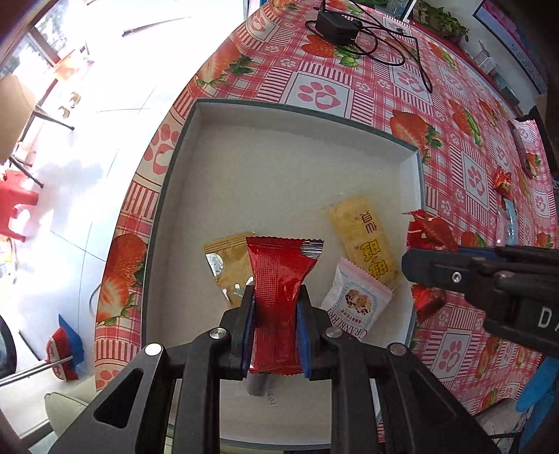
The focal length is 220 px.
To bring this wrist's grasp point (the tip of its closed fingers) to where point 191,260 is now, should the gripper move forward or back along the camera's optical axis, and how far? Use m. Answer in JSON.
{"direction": "forward", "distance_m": 0.027}

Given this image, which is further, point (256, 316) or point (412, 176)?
point (412, 176)

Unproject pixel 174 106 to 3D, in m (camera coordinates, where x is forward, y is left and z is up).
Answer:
(0.143, 0.085, 0.112)

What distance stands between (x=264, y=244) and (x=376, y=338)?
13.6 centimetres

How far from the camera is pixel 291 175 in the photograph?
0.17 metres

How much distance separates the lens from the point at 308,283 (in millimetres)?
161

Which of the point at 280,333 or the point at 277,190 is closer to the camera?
the point at 280,333

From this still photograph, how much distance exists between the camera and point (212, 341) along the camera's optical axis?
2.80 inches

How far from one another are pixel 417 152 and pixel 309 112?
0.339 feet

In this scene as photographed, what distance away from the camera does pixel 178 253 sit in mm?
157

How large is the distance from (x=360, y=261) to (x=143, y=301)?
159mm

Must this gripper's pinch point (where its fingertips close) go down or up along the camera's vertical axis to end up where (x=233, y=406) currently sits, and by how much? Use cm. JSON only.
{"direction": "down", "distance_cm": 11.5}

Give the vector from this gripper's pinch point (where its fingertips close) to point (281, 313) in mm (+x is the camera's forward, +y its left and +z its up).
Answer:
(-32, -3, -1)

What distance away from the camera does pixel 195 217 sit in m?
0.16

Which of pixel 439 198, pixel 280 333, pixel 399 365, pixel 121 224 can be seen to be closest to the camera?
pixel 399 365

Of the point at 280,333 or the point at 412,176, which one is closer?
the point at 280,333

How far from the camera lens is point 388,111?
190 mm

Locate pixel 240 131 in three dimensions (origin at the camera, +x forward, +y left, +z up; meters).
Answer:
(0.171, 0.030, 0.094)

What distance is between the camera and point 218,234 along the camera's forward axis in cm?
16.1

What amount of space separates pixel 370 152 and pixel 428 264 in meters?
0.13

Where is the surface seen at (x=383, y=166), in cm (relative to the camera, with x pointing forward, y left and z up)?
(17.7, -10.3, 6.7)

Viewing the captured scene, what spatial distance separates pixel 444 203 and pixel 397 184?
72 millimetres

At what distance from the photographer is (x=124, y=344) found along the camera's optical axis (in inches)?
5.61

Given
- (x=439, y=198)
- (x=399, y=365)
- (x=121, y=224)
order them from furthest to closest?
(x=439, y=198) → (x=121, y=224) → (x=399, y=365)

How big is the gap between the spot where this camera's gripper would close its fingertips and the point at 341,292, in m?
0.05

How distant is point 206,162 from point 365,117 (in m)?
0.17

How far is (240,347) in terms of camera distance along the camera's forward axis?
0.232 feet
